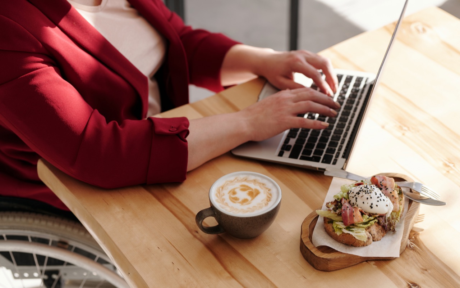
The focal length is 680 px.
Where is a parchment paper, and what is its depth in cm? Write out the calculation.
Position in the image: (364, 251)
Edge pixels: (320, 216), (399, 249)
Apparent span = sqrt((399 - 320)^2 + (249 - 216)^2) = 86 px
Physical span: about 12.3 cm
Distance = focal length * physical span / apparent span = 680 * 12.3 / 86 = 97.3 cm
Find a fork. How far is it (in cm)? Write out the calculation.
Position in the image: (401, 184)
Edge pixels: (326, 170), (438, 195)
Apparent span = sqrt((438 - 326)^2 + (195 - 170)^2) = 115 px
Physical span: about 17.9 cm
Distance = focal length * physical span / apparent span = 680 * 17.9 / 115 = 105.8 cm
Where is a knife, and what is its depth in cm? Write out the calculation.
Position in the image: (361, 178)
Edge pixels: (326, 170), (445, 204)
Apparent span = sqrt((445 - 326)^2 + (204 - 170)^2) = 124 px
Physical span: about 19.8 cm
Distance = focal length * physical span / apparent span = 680 * 19.8 / 124 = 108.6 cm
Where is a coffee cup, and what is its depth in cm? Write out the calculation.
Position in the image: (242, 204)
Edge pixels: (197, 223), (280, 190)
Apparent span = sqrt((280 - 197)^2 + (223 - 190)^2) = 89 px
Physical span: about 13.1 cm
Distance = focal length * physical span / apparent span = 680 * 13.1 / 89 = 100.1 cm
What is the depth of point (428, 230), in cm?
101.7
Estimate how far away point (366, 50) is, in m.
1.418
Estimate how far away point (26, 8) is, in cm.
110.1
